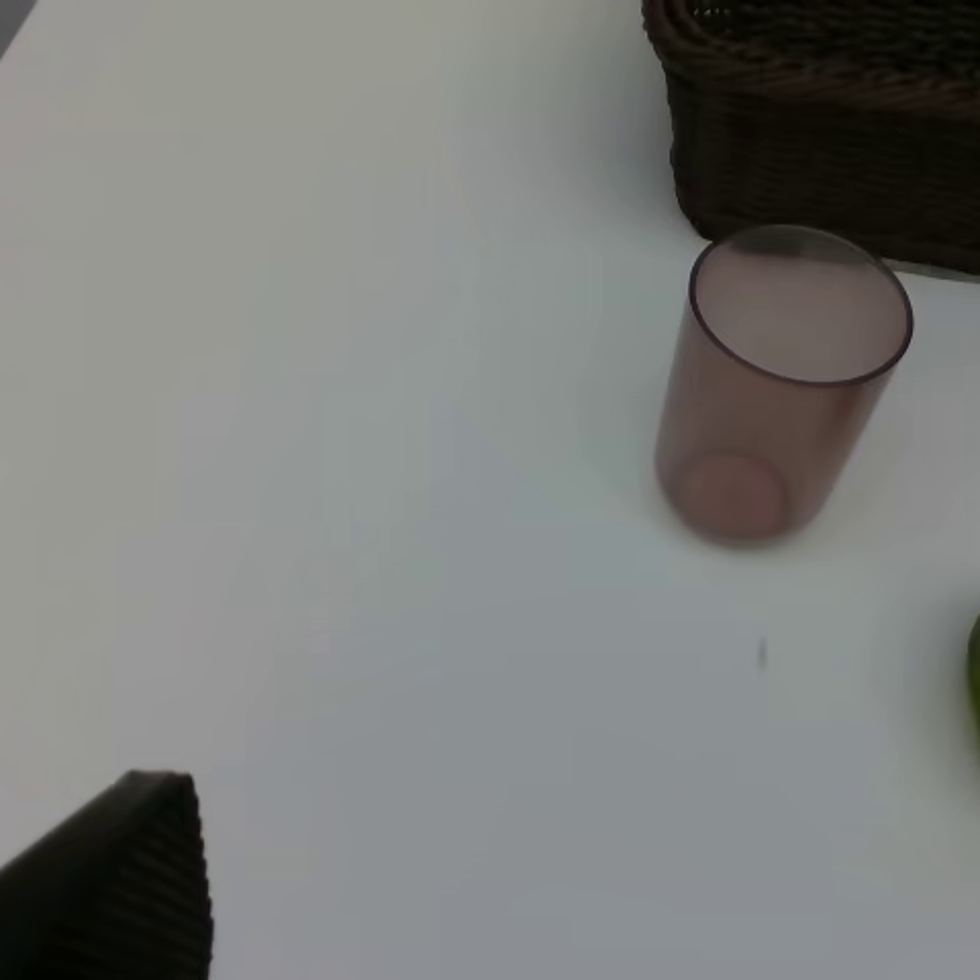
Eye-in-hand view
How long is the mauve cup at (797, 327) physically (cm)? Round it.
11 cm
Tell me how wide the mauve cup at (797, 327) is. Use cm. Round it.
6 cm
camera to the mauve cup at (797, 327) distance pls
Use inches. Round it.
16 in
